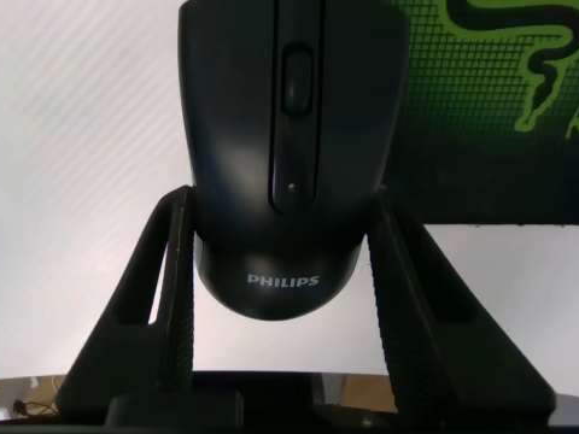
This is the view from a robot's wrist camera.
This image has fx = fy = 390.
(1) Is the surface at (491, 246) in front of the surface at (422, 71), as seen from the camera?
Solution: No.
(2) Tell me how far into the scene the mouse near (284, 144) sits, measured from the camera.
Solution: 3.7 inches.
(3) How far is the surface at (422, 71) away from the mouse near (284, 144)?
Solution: 4.8 inches.
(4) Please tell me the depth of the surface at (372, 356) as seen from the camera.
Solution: 10.7 inches.
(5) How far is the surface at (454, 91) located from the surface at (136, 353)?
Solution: 7.2 inches.
